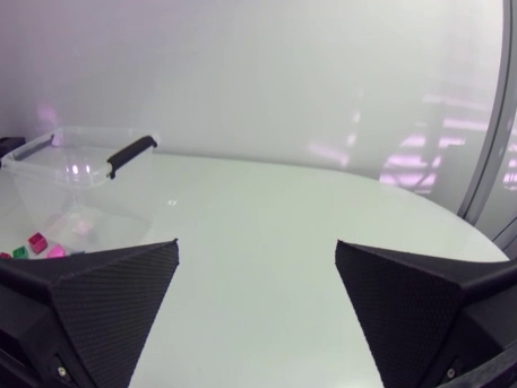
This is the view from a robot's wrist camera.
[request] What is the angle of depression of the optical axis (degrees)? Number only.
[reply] 30
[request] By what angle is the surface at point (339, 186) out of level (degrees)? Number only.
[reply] 0
